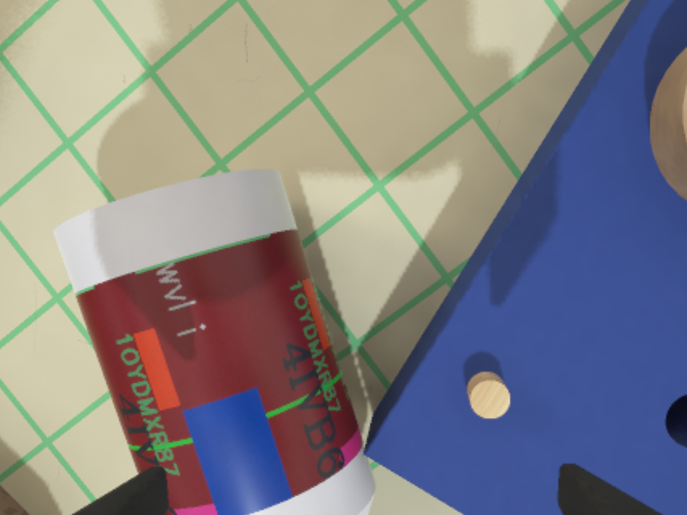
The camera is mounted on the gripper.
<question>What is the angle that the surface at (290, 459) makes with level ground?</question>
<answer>34°</answer>
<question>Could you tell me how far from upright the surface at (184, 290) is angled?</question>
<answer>78°</answer>
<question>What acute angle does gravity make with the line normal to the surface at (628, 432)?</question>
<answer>0°</answer>
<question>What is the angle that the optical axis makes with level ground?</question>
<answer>83°</answer>
